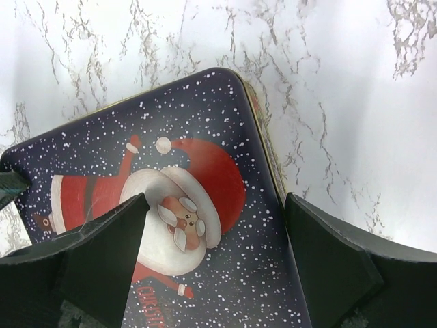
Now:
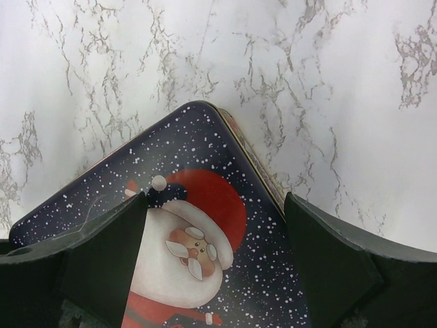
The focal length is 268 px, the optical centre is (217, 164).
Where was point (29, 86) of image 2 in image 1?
[18, 77]
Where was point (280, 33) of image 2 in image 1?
[262, 3]
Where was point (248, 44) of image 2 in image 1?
[229, 18]
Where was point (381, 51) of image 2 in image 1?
[371, 15]
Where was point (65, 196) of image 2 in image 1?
moved
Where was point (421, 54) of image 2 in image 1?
[417, 15]
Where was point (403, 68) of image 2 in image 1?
[397, 33]
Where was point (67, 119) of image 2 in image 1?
[56, 108]
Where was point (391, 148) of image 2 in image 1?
[385, 122]
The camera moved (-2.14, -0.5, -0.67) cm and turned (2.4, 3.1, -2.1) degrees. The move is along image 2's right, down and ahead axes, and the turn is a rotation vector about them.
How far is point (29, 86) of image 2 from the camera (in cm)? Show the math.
Match in image 1: (18, 77)
Lens distortion: small
Without the rotation = (18, 77) rotated by (-2.4, -3.1, 2.1) degrees = (1, 78)
Shift in x = 1 - 29 = -28 px
Pixels from centre = 1 - 217 = -216 px
Depth = (focal length × move right - pixels from centre × move ahead) / shift = (268 × (-2.14) - (-216) × (-0.67)) / (-28) = (-573.52 - 144.72) / (-28) = -718.24 / (-28) = 25.7 cm
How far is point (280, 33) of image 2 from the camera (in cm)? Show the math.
Match in image 1: (262, 3)
Lens distortion: small
Without the rotation = (262, 3) rotated by (-2.4, -3.1, 2.1) degrees = (252, 21)
Shift in x = 252 - 280 = -28 px
Pixels from centre = 252 - 217 = 35 px
Depth = (focal length × move right - pixels from centre × move ahead) / shift = (268 × (-2.14) - 35 × (-0.67)) / (-28) = (-573.52 - (-23.45)) / (-28) = -550.07 / (-28) = 19.6 cm
